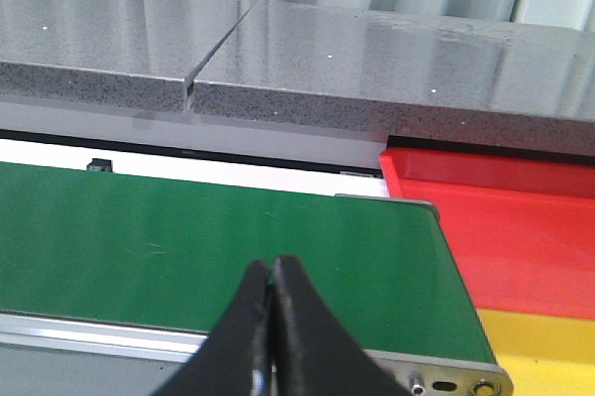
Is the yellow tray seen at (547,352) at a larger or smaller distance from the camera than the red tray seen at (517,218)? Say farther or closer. Closer
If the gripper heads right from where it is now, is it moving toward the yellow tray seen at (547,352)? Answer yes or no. Yes
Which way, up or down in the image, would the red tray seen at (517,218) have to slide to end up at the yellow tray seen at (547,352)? Down
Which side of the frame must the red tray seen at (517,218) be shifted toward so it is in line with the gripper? Left
